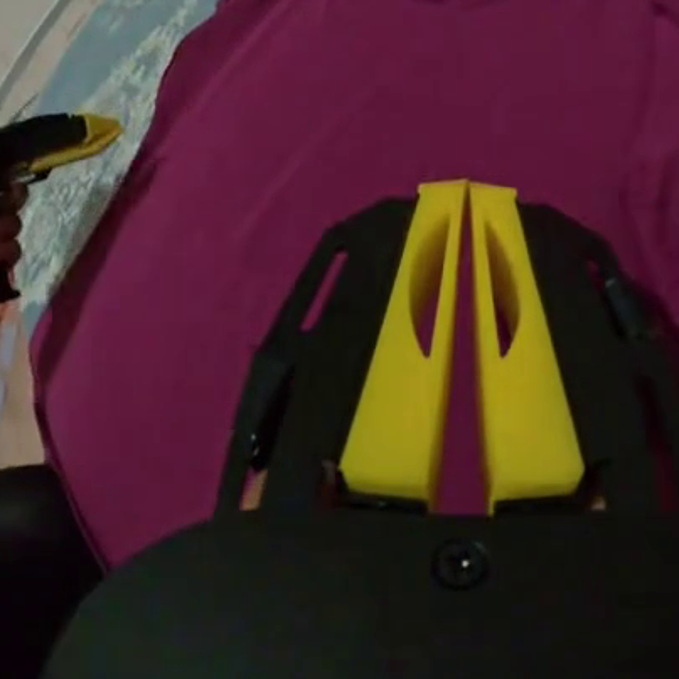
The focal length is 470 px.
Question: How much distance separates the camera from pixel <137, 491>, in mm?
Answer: 469

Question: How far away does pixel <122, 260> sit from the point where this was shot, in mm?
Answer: 605

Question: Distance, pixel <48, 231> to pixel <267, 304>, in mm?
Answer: 692

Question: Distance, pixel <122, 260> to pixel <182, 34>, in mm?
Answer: 472

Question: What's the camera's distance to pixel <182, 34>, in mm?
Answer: 754

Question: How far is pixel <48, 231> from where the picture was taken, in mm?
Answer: 851

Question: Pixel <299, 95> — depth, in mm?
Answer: 468

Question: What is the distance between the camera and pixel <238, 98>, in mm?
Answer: 537

